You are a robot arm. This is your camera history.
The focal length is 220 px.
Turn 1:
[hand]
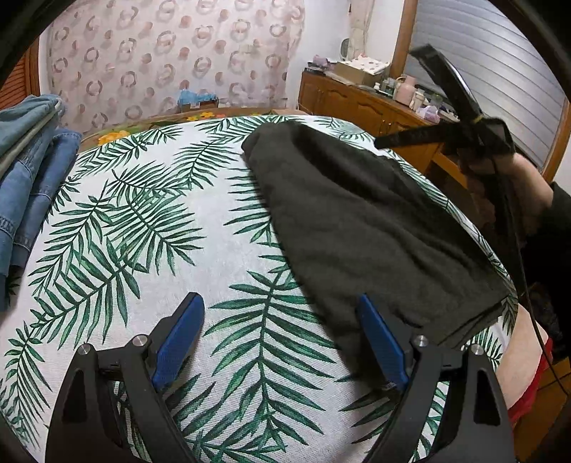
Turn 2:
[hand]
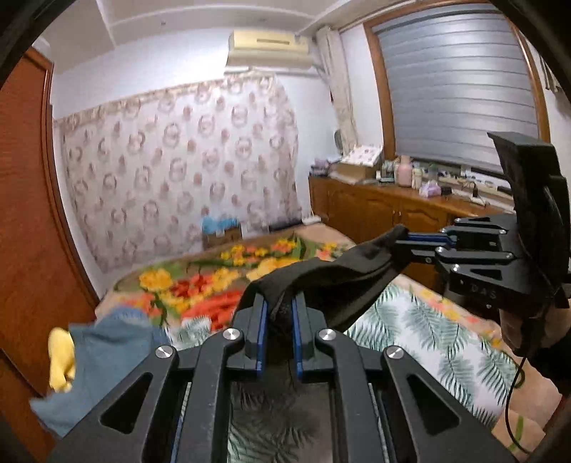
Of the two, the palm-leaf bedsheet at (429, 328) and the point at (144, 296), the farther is the point at (144, 296).
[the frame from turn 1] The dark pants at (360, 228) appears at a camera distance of 152 mm.
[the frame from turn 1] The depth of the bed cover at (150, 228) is 143 mm.
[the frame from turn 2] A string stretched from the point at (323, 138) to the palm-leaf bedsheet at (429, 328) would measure 2084 mm.
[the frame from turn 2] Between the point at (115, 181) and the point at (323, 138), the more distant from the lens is the point at (323, 138).
